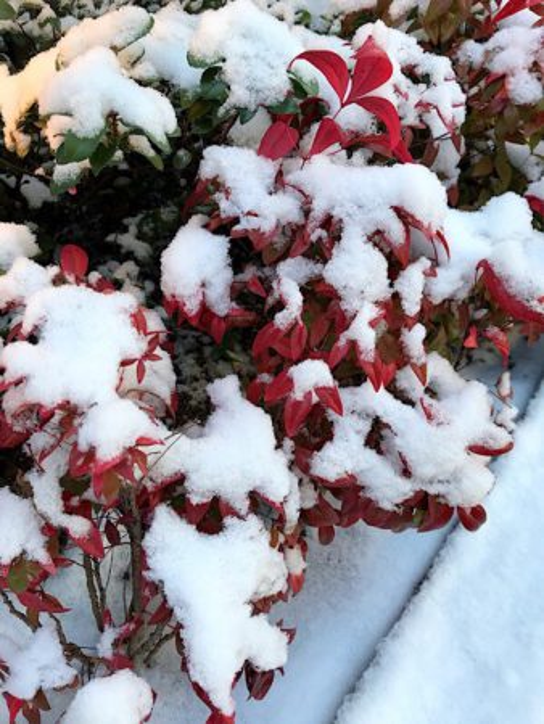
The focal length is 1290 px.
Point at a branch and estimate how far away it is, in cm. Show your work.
Position in the image: (94, 592)
Edges: (84, 554), (102, 631)
Size in pixels = sqrt((102 - 84)^2 + (631 - 554)^2) = 79 px
True size ≈ 7.9 cm
Distance from the camera = focal length * true size / size in pixels = 1290 * 7.9 / 79 = 129.0 cm
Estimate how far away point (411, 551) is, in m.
1.492
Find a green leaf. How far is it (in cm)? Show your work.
Position in the image: (78, 147)
Edges: (57, 156), (103, 132)
Size in pixels = sqrt((103 - 57)^2 + (156 - 132)^2) = 52 px
True size ≈ 4.6 cm
Distance from the camera = focal length * true size / size in pixels = 1290 * 4.6 / 52 = 114.1 cm
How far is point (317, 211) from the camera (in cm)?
119.8
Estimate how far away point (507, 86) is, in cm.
139.1
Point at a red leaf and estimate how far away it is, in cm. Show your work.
Position in the image: (369, 69)
Edges: (351, 102), (379, 45)
Size in pixels = sqrt((379 - 351)^2 + (102 - 45)^2) = 64 px
True size ≈ 5.6 cm
Distance from the camera = focal length * true size / size in pixels = 1290 * 5.6 / 64 = 112.9 cm
